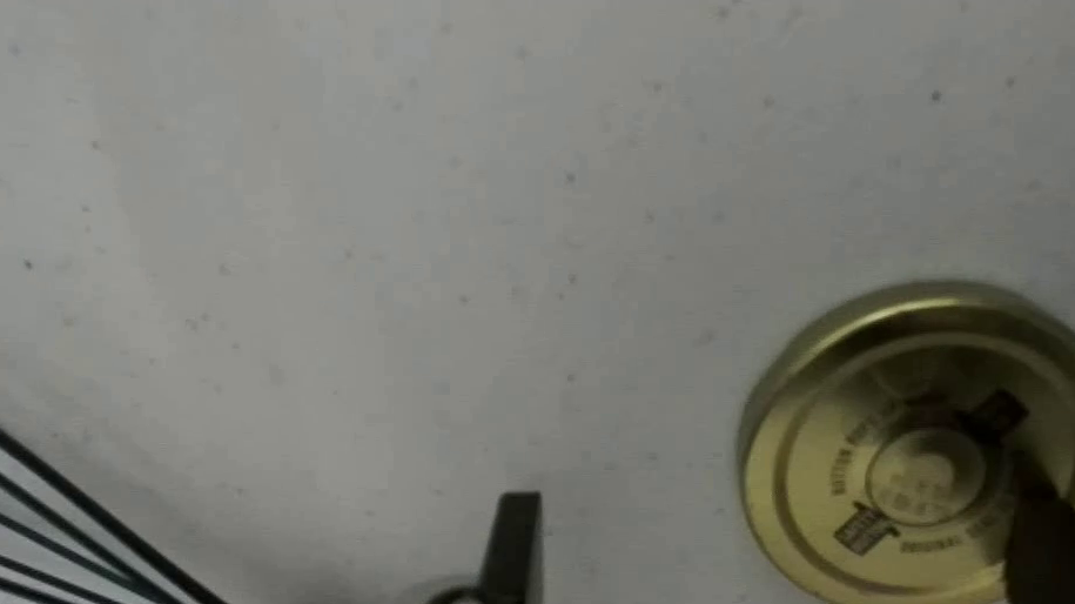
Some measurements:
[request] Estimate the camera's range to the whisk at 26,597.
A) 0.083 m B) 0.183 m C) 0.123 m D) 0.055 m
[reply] B) 0.183 m
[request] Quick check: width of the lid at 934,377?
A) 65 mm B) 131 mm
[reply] A) 65 mm
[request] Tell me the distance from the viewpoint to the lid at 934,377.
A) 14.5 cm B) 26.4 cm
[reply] A) 14.5 cm
